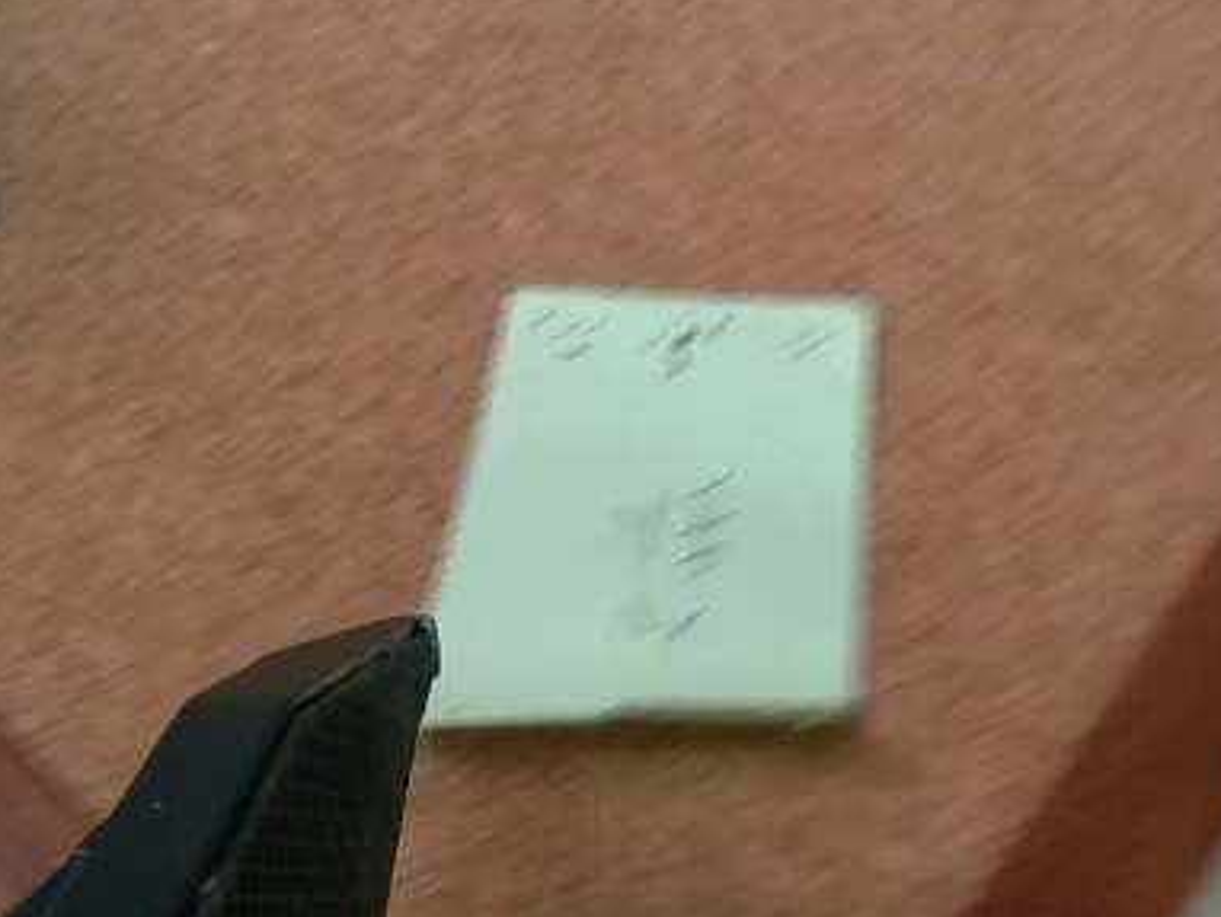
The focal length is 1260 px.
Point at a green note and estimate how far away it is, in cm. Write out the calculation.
Position in the image: (660, 531)
Opposite edges: (459, 506), (864, 520)
Apparent size = √((864 − 459)² + (520 − 506)²) = 405 px
Real size ≈ 5.0 cm
Distance from the camera = focal length × real size / apparent size = 1260 × 5.0 / 405 = 15.6 cm
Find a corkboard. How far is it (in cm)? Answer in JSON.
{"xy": [1200, 123], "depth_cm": 19.6}
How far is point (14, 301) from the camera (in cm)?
17.6
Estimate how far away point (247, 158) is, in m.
0.192
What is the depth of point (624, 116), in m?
0.197
